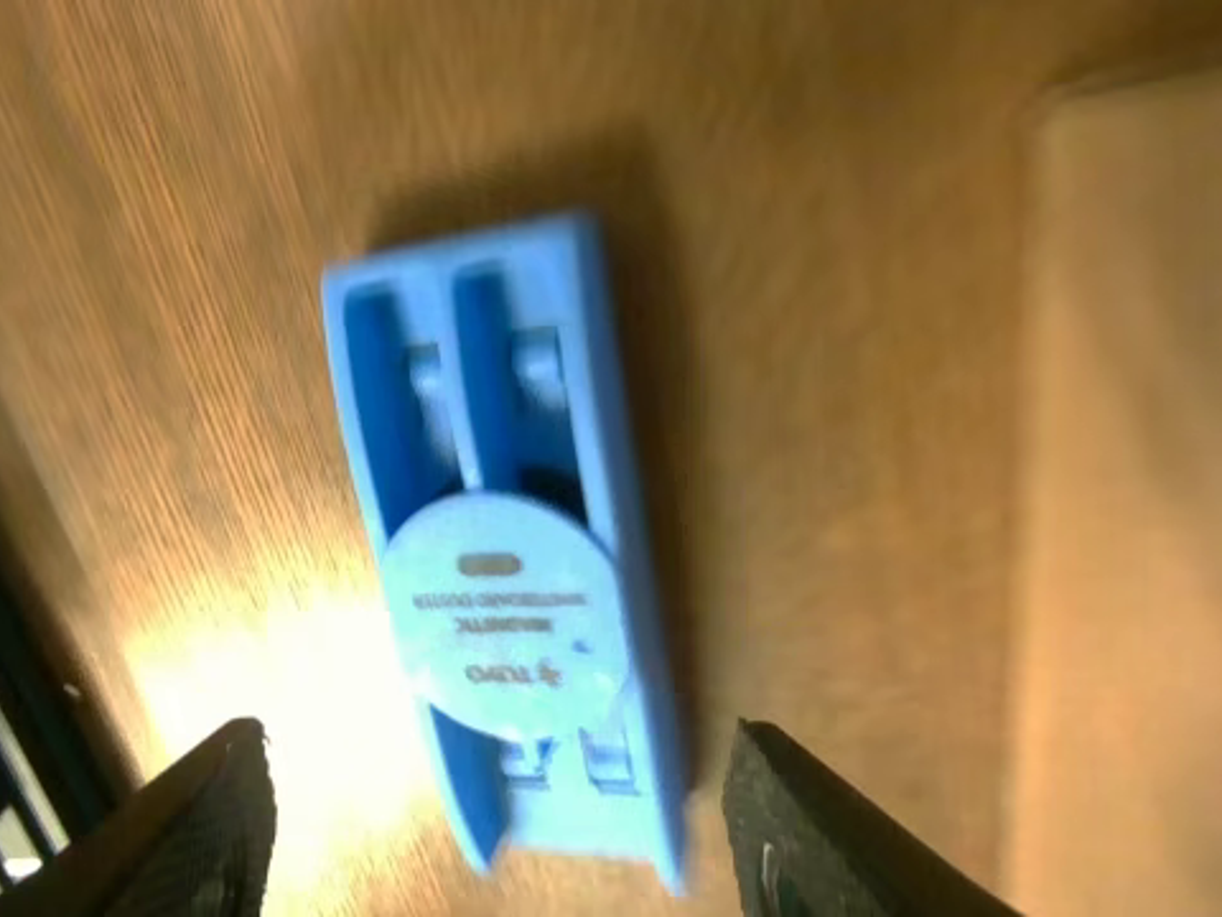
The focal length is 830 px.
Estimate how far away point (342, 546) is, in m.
0.20
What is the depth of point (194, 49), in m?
0.17
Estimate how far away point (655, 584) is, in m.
0.18
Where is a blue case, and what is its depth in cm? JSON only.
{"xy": [469, 319], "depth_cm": 15.5}
